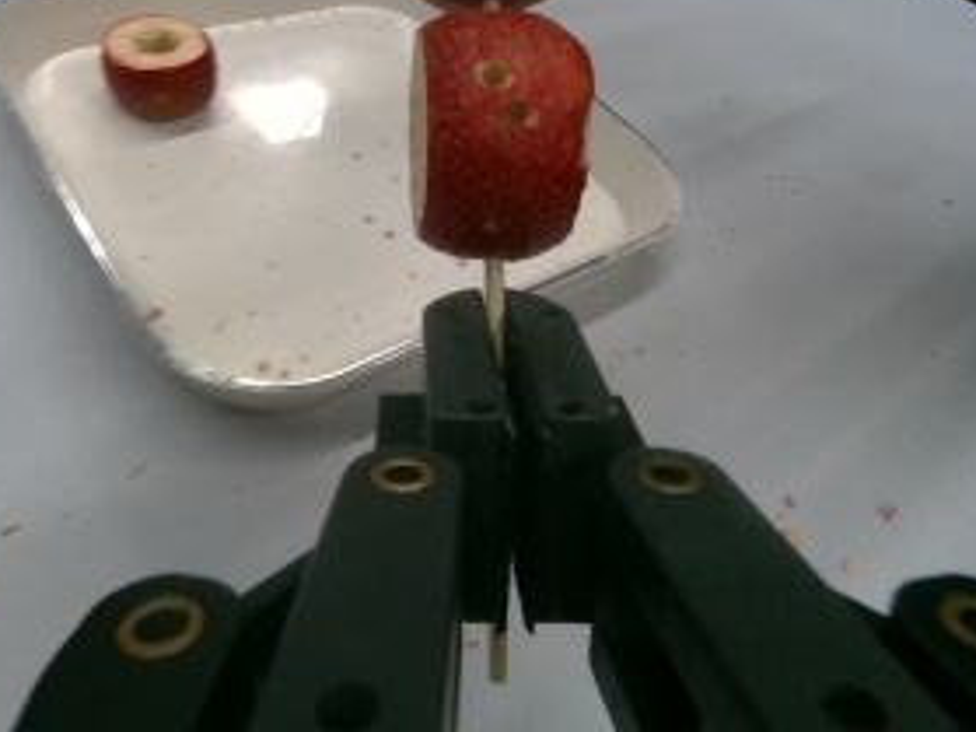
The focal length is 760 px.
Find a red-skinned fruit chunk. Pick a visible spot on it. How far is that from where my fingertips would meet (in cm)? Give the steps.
Where the fingertips would meet: pixel (477, 362), depth ≈ 11.4 cm
Red-skinned fruit chunk: pixel (501, 68), depth ≈ 8.2 cm
Forward = object depth - fingertip depth = 8.2 - 11.4 = -3.2 cm
Right of the fingertips ≈ 0.0 cm
Down from the fingertips ≈ -3.4 cm
Total distance = sqrt(forward^2 + right^2 + down^2) = sqrt((-3.2)^2 + 0.0^2 + (-3.4)^2) = 4.7 cm
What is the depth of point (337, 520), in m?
0.065
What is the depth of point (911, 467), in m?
0.183
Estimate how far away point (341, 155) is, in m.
0.210
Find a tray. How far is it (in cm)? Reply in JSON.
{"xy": [239, 211], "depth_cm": 18.8}
